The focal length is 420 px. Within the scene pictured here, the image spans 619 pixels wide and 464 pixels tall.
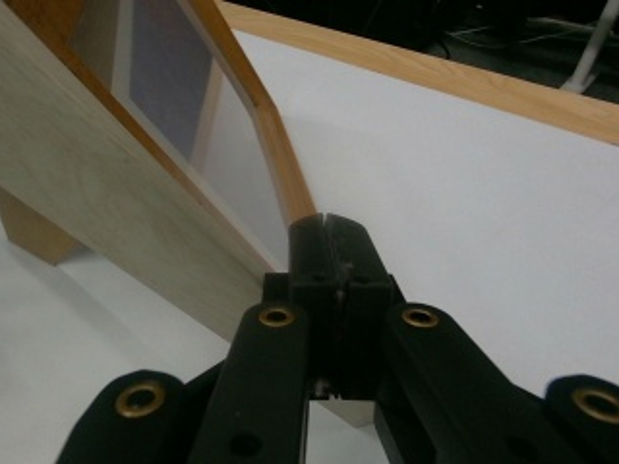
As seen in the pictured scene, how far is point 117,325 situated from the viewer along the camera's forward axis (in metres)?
0.221

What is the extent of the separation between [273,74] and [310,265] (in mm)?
356

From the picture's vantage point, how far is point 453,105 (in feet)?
1.170

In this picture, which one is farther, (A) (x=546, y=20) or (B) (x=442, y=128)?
(A) (x=546, y=20)

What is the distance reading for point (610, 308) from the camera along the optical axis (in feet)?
0.730

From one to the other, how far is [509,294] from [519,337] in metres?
0.025

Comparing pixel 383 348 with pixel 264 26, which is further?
pixel 264 26

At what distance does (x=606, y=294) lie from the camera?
22.8cm

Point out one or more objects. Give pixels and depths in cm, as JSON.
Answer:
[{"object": "small wooden block", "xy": [31, 227], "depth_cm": 24.6}]

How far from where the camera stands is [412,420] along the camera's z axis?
0.233ft

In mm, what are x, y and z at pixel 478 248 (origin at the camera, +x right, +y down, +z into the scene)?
(98, 10, 251)

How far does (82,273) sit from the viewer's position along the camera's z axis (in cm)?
24.6

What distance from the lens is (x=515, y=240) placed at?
25.4 cm

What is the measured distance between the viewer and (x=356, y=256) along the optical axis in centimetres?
9.2

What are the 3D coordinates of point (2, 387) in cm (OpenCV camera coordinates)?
(-15.2, 7.8, 19.8)

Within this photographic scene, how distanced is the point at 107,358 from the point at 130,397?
17.6cm

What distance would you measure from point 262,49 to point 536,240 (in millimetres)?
332

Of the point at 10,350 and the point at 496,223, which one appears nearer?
the point at 10,350
